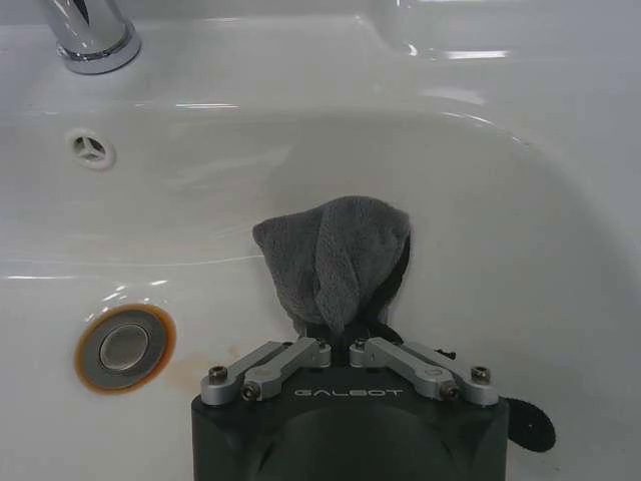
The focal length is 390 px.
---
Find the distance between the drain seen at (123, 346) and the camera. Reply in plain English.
The depth of the drain seen at (123, 346) is 10.8 inches.

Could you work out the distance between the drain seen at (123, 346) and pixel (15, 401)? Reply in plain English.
The actual distance between the drain seen at (123, 346) and pixel (15, 401) is close to 2.8 inches.

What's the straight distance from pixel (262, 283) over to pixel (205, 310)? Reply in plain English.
From pixel (262, 283) to pixel (205, 310) it is 1.8 inches.

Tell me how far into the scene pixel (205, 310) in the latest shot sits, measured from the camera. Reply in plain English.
The camera sees pixel (205, 310) in the latest shot at a depth of 11.0 inches.

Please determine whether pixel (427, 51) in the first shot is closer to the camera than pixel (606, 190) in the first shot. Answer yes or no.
No.

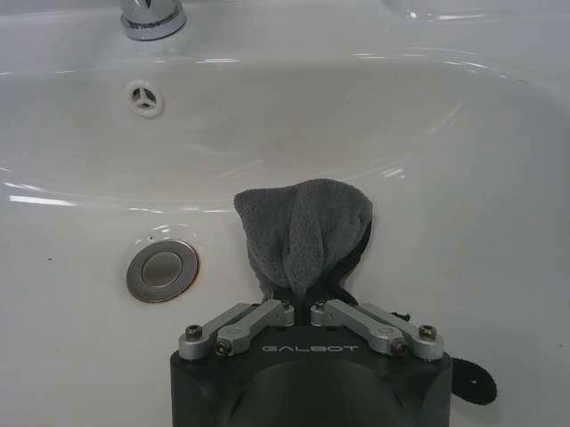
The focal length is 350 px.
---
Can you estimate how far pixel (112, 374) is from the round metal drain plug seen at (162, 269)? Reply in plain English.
The round metal drain plug seen at (162, 269) and pixel (112, 374) sit about 3.3 inches from each other.

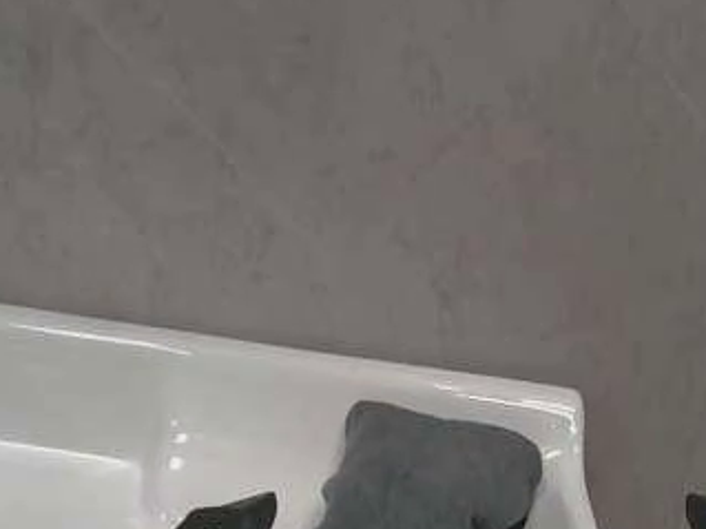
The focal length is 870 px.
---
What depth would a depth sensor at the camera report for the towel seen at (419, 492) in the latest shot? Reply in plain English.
From the look of it, the towel seen at (419, 492) in the latest shot is 14.7 inches from the camera.

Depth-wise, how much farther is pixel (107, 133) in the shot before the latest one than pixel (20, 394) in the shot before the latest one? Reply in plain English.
The front-to-back separation from pixel (20, 394) in the shot before the latest one back to pixel (107, 133) in the shot before the latest one is 2.0 inches.

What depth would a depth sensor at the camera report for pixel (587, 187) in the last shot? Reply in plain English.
Pixel (587, 187) in the last shot is at a depth of 17.6 inches.

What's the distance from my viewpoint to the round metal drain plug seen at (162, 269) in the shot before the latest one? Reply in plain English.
The camera sees the round metal drain plug seen at (162, 269) in the shot before the latest one at a depth of 11.3 inches.

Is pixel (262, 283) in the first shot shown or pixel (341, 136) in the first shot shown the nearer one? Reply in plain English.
Between pixel (341, 136) in the first shot shown and pixel (262, 283) in the first shot shown, the nearer to the camera turns out to be pixel (341, 136) in the first shot shown.

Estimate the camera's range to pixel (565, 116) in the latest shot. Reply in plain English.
The camera is separated from pixel (565, 116) in the latest shot by 17.2 inches.

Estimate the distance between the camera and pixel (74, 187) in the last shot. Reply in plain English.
Looking through the camera, pixel (74, 187) in the last shot is about 18.4 inches away.

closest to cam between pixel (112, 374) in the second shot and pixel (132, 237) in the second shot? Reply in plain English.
Out of pixel (112, 374) in the second shot and pixel (132, 237) in the second shot, closest to the camera is pixel (112, 374) in the second shot.

